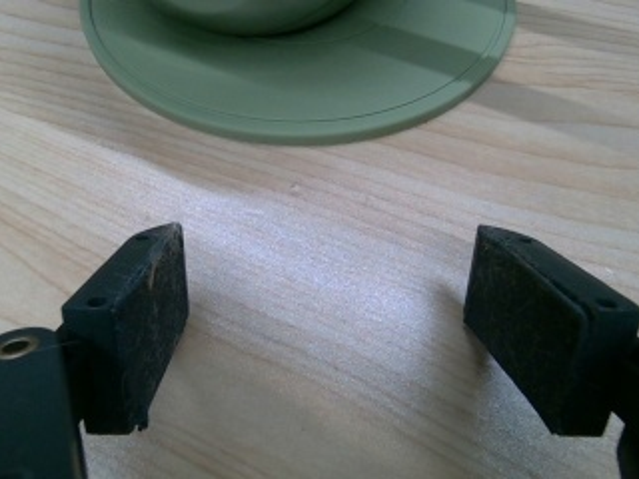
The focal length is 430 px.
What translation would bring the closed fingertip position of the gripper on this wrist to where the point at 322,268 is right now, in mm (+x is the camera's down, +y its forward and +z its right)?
(-1, 0, -1)

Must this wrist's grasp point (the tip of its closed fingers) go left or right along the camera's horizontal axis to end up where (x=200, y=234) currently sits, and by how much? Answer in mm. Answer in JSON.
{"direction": "left", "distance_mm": 34}

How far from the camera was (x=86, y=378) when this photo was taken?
0.203 feet

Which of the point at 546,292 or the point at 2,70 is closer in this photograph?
the point at 546,292

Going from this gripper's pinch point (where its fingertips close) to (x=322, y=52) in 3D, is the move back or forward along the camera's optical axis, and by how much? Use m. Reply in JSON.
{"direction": "forward", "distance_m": 0.031}

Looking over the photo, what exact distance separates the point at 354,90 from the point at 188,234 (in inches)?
2.69

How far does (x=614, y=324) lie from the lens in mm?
65

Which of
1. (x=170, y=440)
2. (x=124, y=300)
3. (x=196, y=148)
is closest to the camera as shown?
(x=124, y=300)

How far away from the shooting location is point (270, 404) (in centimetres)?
9.6

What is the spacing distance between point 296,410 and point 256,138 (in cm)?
7.7

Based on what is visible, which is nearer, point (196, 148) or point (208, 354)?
point (208, 354)

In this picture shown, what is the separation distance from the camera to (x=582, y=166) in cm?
13.4

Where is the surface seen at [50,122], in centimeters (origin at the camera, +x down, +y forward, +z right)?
(-3.7, 13.0, -8.4)

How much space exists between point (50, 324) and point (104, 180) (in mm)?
43

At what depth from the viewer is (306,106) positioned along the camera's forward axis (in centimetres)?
13.3

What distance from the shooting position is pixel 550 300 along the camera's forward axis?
7.2 centimetres

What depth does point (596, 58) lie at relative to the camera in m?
0.157

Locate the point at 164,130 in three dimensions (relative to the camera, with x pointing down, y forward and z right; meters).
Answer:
(-0.034, 0.131, -0.048)

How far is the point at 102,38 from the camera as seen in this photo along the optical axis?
144 mm

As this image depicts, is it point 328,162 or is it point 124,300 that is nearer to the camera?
point 124,300

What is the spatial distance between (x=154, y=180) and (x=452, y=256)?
0.085 m

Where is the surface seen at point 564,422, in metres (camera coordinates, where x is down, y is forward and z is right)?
(0.029, 0.070, 0.038)

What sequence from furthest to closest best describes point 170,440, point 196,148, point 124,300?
1. point 196,148
2. point 170,440
3. point 124,300

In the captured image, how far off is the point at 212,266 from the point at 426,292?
0.180 ft

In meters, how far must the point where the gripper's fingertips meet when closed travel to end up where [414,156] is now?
0.046

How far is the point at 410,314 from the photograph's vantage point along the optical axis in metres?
0.108

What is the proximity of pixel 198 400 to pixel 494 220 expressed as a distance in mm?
90
